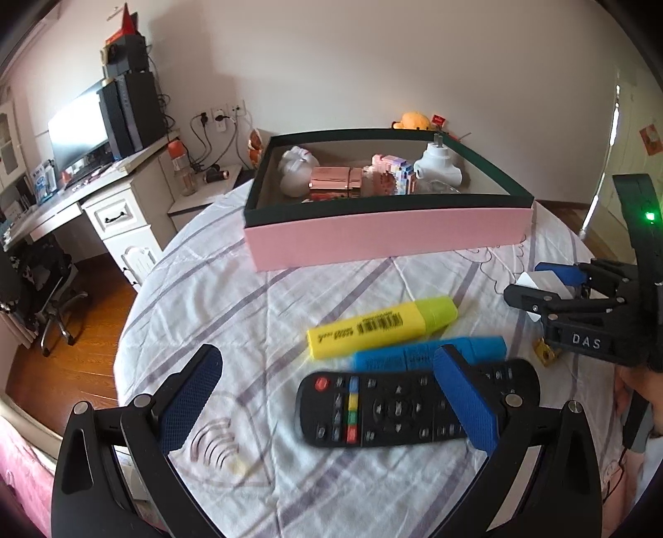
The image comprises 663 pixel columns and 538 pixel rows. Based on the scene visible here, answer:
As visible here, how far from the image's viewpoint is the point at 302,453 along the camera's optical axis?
0.364ft

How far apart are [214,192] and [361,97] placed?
85.3 cm

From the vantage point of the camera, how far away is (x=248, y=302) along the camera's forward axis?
191 millimetres

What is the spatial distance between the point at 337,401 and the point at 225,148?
4.416ft

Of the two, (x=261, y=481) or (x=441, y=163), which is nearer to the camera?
(x=261, y=481)

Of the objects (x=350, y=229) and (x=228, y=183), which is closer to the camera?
(x=350, y=229)

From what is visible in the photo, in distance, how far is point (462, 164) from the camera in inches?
12.20

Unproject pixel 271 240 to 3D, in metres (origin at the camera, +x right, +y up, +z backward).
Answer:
(-0.043, 0.025, -0.197)

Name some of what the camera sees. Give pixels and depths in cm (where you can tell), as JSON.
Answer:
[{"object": "monitor", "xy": [79, 133]}, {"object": "black remote", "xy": [394, 410], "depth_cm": 11.5}, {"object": "yellow highlighter", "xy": [381, 327], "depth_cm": 15.4}, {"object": "blue highlighter", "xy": [427, 352], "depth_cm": 14.0}, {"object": "pink box", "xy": [385, 236], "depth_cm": 20.4}]

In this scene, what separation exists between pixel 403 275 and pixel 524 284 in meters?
0.11

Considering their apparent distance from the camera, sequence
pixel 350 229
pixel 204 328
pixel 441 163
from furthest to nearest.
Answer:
pixel 441 163, pixel 350 229, pixel 204 328

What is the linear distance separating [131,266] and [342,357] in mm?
1162

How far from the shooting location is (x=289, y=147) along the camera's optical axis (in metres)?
0.35

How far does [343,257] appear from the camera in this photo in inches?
8.47

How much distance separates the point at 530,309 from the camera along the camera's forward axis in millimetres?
141

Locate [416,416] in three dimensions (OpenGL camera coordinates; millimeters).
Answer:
(47, -74, -111)

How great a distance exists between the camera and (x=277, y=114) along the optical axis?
1.07 m

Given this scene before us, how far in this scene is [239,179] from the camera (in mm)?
1129
